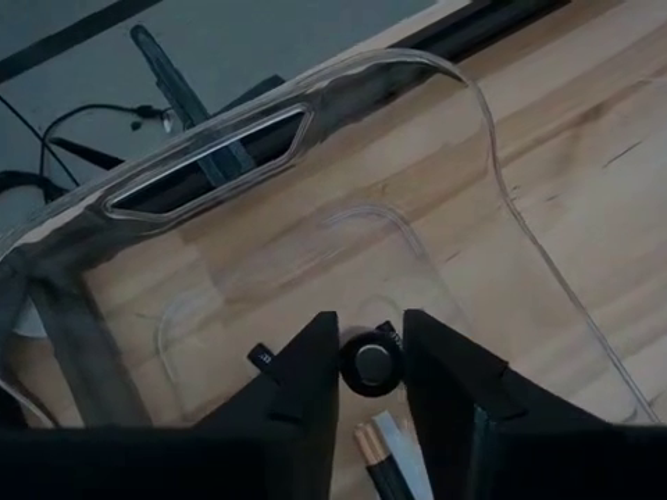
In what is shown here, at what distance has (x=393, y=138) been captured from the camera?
0.248 m

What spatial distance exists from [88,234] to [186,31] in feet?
3.827

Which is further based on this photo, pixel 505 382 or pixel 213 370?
pixel 213 370

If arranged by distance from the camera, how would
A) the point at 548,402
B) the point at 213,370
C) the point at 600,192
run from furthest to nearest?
the point at 600,192 → the point at 213,370 → the point at 548,402

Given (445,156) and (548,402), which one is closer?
(548,402)

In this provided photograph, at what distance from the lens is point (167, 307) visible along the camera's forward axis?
227mm

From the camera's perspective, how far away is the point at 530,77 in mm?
257

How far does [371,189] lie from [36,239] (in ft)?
0.554

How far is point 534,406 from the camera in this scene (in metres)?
0.062

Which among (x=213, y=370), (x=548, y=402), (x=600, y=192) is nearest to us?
(x=548, y=402)

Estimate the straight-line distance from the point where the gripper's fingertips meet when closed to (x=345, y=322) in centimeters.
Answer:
11.6

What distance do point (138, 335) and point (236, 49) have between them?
1125 mm

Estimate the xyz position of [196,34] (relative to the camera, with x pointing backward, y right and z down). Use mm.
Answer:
(-1194, -367, -578)

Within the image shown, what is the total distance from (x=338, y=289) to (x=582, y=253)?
12.6cm

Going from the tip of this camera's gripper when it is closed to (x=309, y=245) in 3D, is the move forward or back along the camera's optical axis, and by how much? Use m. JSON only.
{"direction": "forward", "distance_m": 0.124}

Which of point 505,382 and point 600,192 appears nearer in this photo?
point 505,382

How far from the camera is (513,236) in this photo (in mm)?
234

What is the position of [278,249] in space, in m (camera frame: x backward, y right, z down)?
(-0.234, -0.029, 0.000)

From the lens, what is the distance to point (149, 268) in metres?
0.232

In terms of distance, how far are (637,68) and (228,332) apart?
0.268 meters

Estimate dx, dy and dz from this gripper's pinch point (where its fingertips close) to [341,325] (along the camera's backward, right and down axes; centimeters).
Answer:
(-11.5, -0.3, 1.8)

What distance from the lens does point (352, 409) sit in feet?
0.704

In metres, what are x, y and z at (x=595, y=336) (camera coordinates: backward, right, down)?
(-0.222, 0.128, 0.043)

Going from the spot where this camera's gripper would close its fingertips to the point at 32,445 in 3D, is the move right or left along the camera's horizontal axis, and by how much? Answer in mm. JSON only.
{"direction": "left", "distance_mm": 31}

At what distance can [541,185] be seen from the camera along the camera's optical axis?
9.48 inches

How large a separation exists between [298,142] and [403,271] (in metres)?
0.087

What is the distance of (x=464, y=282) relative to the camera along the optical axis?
0.229m
